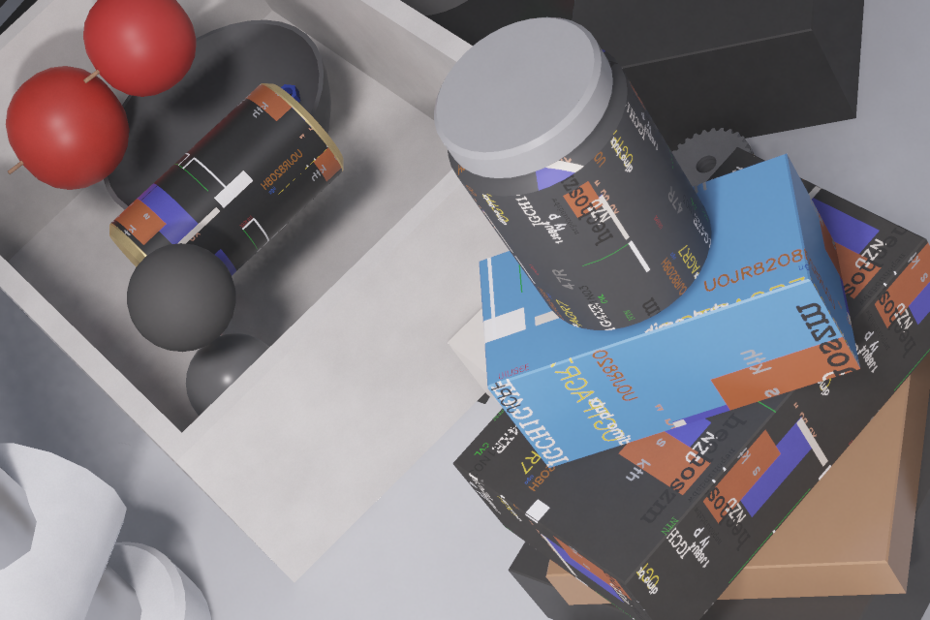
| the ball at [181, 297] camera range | 121.1 cm |
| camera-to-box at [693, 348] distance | 94.7 cm |
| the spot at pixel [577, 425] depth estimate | 98.2 cm |
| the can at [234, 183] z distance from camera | 127.0 cm |
